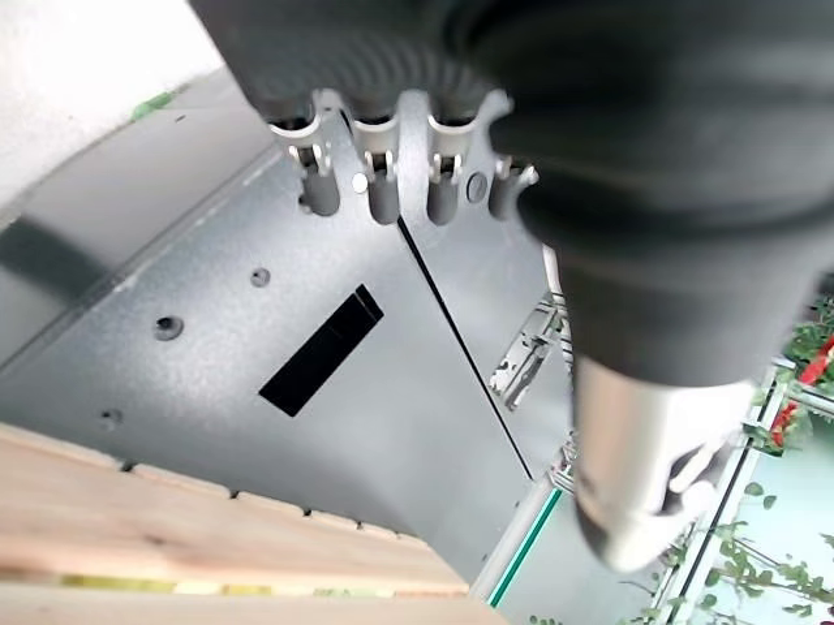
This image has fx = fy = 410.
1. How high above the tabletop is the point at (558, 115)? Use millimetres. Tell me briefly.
It's 167 millimeters up.
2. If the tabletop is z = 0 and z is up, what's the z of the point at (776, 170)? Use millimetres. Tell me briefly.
It's 189 millimeters up.
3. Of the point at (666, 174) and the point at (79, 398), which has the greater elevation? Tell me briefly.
The point at (666, 174) is higher.
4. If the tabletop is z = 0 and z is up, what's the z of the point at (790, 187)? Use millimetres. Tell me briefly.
Its height is 191 millimeters.
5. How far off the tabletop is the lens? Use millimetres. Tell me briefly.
The camera is at 196 millimeters.
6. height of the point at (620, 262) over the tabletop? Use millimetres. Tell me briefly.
It's 176 millimeters up.
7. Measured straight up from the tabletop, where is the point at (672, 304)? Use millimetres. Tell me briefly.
Its height is 183 millimeters.
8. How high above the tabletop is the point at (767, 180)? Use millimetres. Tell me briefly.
Its height is 189 millimeters.
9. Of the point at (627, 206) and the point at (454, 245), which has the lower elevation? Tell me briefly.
The point at (454, 245) is lower.
